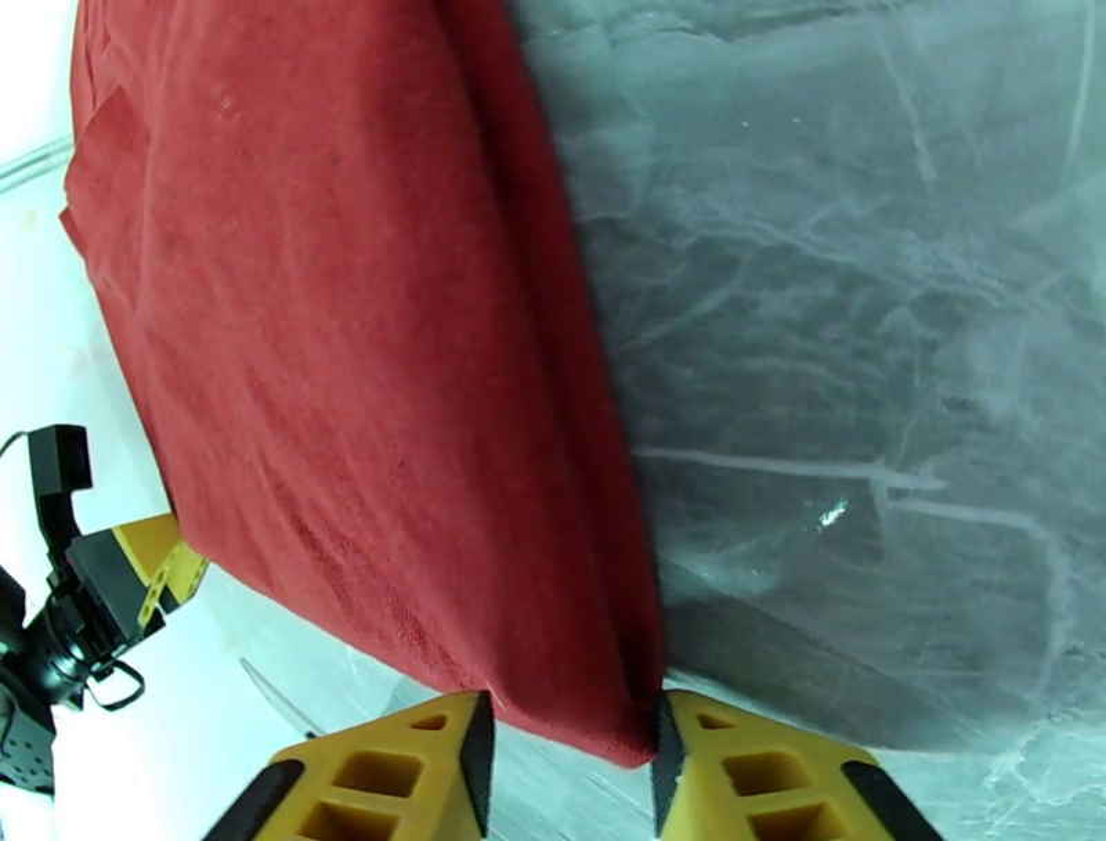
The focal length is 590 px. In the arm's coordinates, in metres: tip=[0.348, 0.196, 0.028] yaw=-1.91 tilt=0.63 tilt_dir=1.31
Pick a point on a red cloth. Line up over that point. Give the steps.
Red cloth: pixel (317, 217)
Going straight down, the gripper lands at: (582, 713)
Offset right in the image ≈ -0.053 m
Offset up in the image ≈ 0.076 m
Image right, in the arm's axes = (cos(yaw), sin(yaw)) = (cos(-1.91), sin(-1.91)) = (-0.333, -0.943)
Image up, in the arm's axes = (-sin(yaw), cos(yaw)) = (0.943, -0.333)
Move = offset right · image right + offset up · image up = -0.053 · (-0.333, -0.943) + 0.076 · (0.943, -0.333) = (0.089, 0.025) m
New position = tip + move = (0.348, 0.196) + (0.089, 0.025) = (0.437, 0.221) m
Length of the move = √(0.089² + 0.025²) = 0.092 m
Lined up before moving (within 0.02 m)? 0.092 ≥ 0.02, so no
